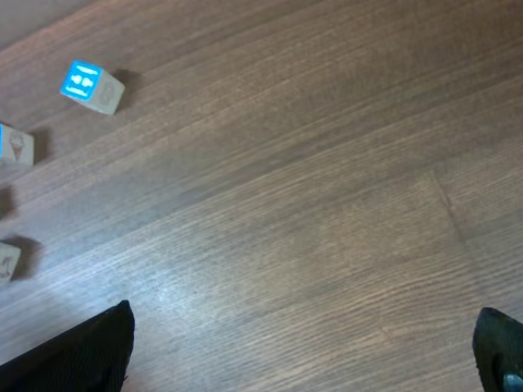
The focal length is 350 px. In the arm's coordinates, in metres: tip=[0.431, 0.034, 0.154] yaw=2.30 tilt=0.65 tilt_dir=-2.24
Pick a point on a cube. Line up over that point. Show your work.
Cube: at (93, 87)
Spot straight below the gripper: (334, 291)
Error right in the picture ≈ -0.192 m
Error up in the picture ≈ 0.158 m
Picture right, in the arm's axes = (cos(yaw), sin(yaw)) = (cos(2.30), sin(2.30)) = (-0.666, 0.746)
Picture up, in the arm's axes = (-sin(yaw), cos(yaw)) = (-0.746, -0.666)
Move = error right × picture right + error up × picture up = -0.192 × (-0.666, 0.746) + 0.158 × (-0.746, -0.666) = (0.010, -0.248) m
Goal = tip + move = (0.431, 0.034) + (0.010, -0.248) = (0.441, -0.214) m
Length of the move = √(0.010² + (-0.248)²) = 0.248 m
Already lined up (within 0.02 m)? 0.248 ≥ 0.02, so no
